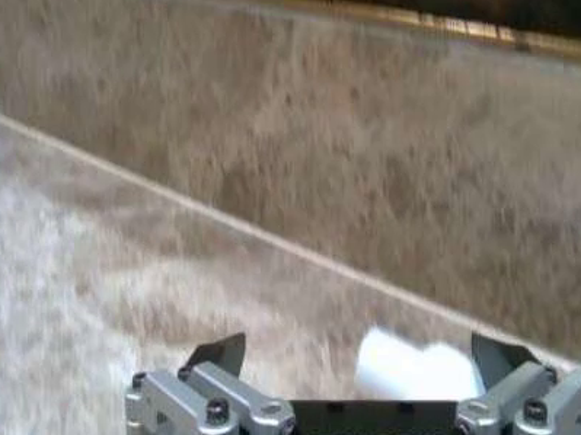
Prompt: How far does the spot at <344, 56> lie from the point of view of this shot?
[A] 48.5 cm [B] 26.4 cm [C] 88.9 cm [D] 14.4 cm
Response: B

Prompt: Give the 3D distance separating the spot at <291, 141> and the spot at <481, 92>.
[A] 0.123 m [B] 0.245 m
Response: A

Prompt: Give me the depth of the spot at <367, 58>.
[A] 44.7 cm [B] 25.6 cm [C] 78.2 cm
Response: B

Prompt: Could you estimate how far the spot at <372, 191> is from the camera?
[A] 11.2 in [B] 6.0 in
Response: A

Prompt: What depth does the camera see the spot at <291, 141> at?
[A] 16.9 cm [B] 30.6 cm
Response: B

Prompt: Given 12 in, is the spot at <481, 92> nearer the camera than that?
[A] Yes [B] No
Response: A

